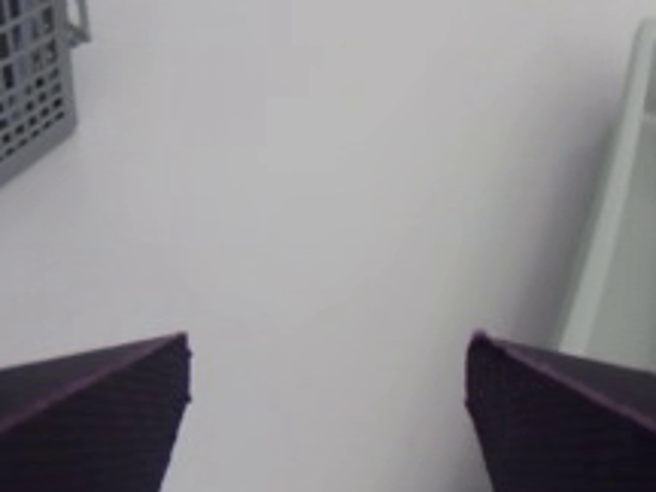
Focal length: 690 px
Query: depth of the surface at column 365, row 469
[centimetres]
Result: 23.4 centimetres.
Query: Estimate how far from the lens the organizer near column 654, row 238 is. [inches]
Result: 12.5 inches.
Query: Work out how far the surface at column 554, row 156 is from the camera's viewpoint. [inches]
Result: 13.6 inches.
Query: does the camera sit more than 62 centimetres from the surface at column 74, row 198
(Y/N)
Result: N.
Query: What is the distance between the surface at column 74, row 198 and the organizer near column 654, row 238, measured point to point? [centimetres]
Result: 27.4 centimetres.
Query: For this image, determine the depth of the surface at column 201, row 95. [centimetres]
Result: 33.0 centimetres.
